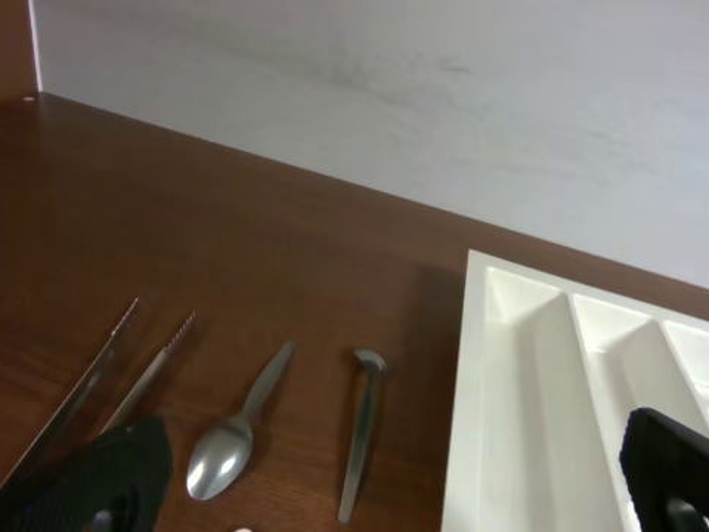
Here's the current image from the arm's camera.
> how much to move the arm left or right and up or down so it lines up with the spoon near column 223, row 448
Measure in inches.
Shift it 3.7 inches to the left and 5.0 inches down.
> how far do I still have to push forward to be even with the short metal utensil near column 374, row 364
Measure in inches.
Something like 8.4 inches.
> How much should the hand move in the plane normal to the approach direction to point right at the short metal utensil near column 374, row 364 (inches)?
In the tool frame, pointing the fingers straight at the short metal utensil near column 374, row 364 calls for a shift of 0.8 inches to the left and 5.8 inches down.
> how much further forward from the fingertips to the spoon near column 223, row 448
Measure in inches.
4.6 inches.
